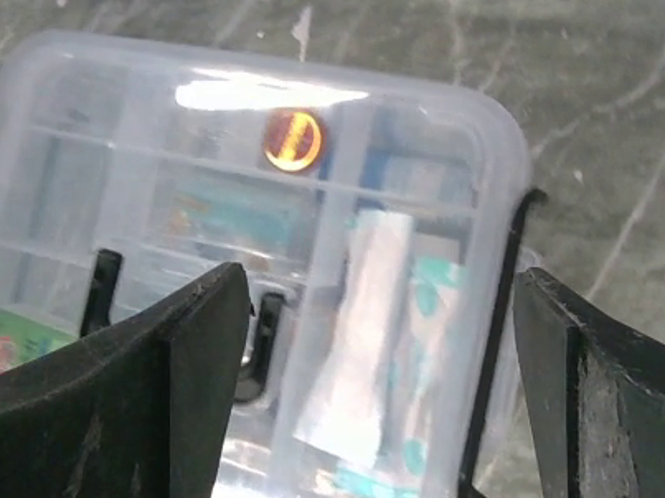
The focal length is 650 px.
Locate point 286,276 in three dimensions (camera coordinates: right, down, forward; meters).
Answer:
(-0.016, 0.009, 0.231)

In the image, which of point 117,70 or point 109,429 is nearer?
point 109,429

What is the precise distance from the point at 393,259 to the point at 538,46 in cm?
17.5

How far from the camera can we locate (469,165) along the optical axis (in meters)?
0.209

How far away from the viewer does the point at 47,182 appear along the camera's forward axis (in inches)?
10.65

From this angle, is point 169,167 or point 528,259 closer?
point 169,167

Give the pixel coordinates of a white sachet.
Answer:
[358, 319]

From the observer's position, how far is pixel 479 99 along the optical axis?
20.6 cm

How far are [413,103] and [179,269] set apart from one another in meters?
0.104

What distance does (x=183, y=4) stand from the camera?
1.324ft

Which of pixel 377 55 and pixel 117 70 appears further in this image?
pixel 377 55

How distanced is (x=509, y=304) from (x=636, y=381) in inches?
5.41

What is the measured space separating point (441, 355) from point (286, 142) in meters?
0.094

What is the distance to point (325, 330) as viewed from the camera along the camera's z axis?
0.225m

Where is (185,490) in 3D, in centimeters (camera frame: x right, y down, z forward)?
(-2.4, 4.1, 11.6)

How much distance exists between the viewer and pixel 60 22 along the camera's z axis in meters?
0.437

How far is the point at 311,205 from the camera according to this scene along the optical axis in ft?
0.765

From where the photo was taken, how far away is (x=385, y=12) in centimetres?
35.7
